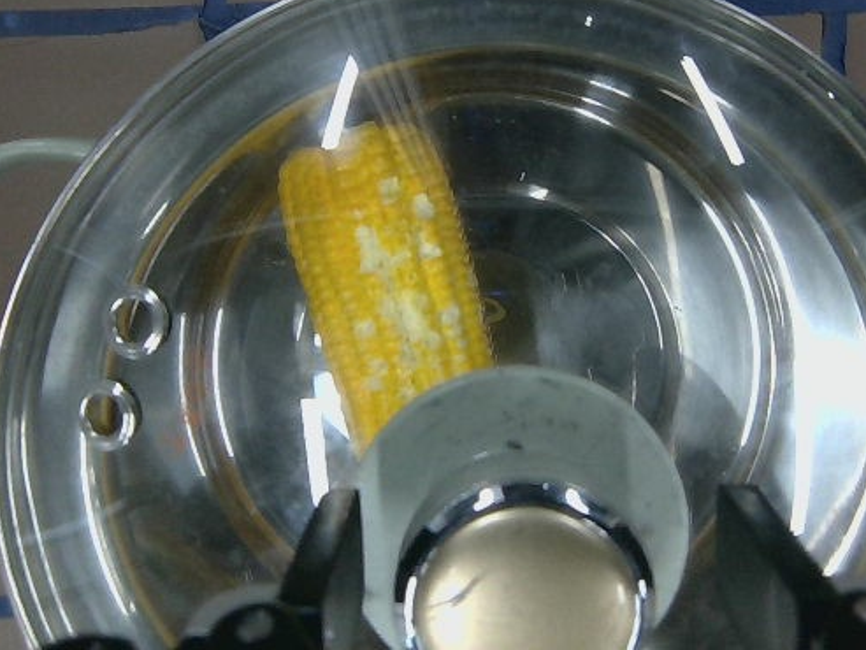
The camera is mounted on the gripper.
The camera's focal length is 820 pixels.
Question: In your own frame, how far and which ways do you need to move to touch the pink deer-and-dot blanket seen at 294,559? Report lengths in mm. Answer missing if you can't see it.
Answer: missing

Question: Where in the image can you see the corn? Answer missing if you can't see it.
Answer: 382,264

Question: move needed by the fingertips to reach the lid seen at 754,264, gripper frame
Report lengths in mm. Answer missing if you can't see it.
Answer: 67 millimeters right, then 40 millimeters up, then 78 millimeters forward

